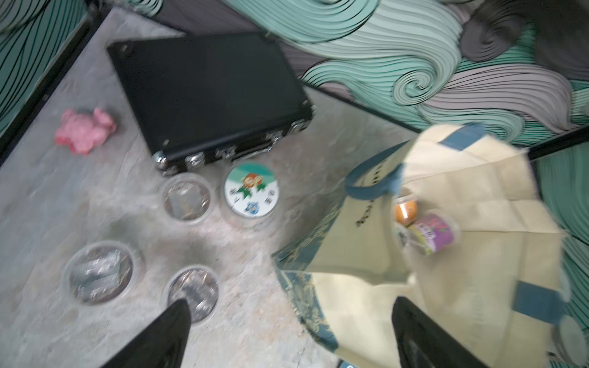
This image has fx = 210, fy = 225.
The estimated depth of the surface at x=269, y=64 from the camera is 15.6 in.
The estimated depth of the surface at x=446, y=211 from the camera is 14.6 in.
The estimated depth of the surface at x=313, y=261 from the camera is 10.5 in.
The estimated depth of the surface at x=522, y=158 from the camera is 10.9 in.
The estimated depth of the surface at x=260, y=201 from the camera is 11.0 in.
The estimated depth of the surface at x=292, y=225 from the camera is 14.7 in.
